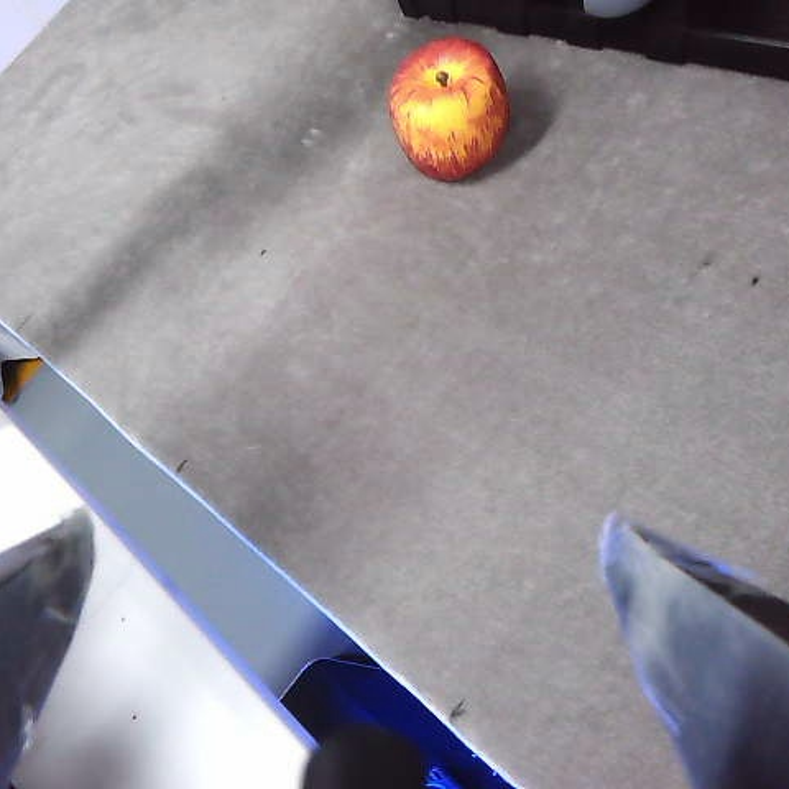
From the wrist camera's point of view, how high or low is the apple relative to the gripper's aim? Roughly is fine.
3 inches up.
What is the projected distance from the fingertips to the apple along the approach direction? Roughly is fine.
Roughly 13 inches.
Which direction and how far sideways to align the fingertips with the apple? Roughly is fine.
2 inches right.
